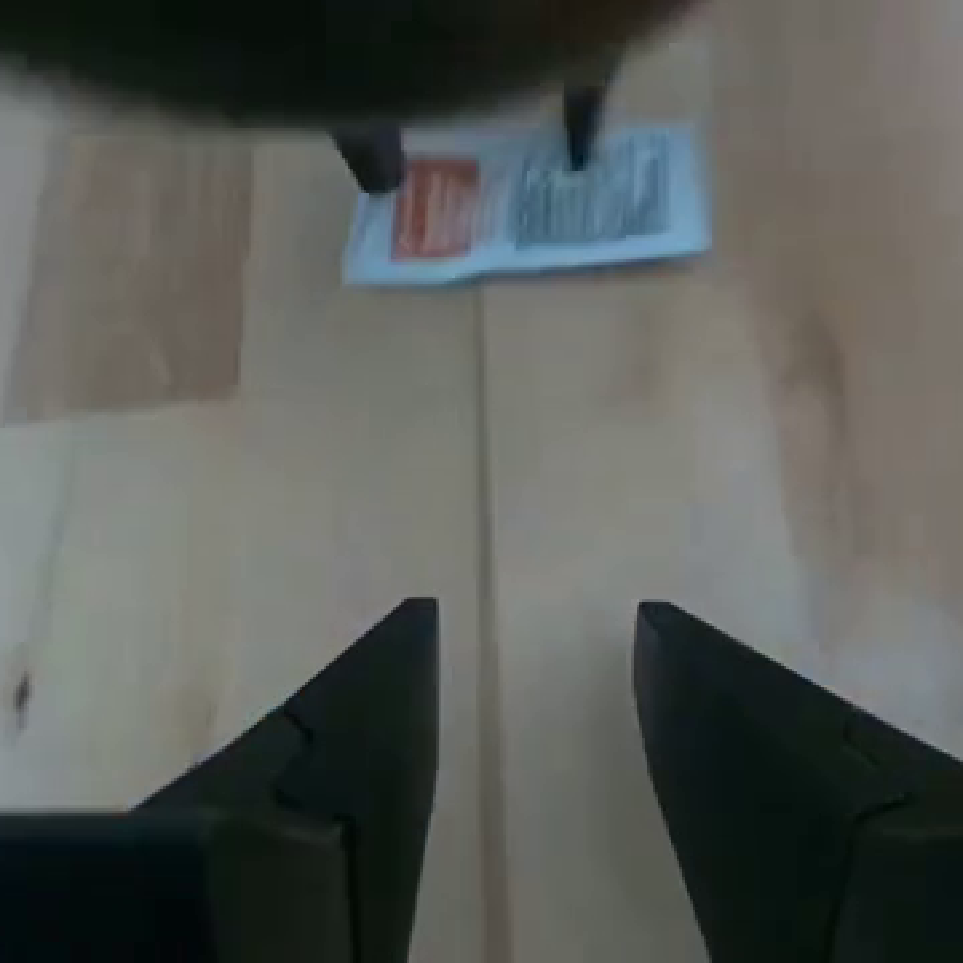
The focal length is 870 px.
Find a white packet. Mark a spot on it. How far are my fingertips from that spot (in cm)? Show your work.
Where the fingertips would meet: at (545, 633), depth ≈ 10.9 cm
White packet: at (493, 212), depth ≈ 15.8 cm
Forward = object depth − fingertip depth = 15.8 − 10.9 = 4.9 cm
Right of the fingertips ≈ -0.5 cm
Down from the fingertips ≈ -6.8 cm
Distance = √(forward² + right² + down²) = √(4.9² + (-0.5)² + (-6.8)²) = 8.4 cm
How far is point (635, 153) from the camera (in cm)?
15.7
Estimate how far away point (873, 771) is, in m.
0.07
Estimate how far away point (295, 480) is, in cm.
14.6
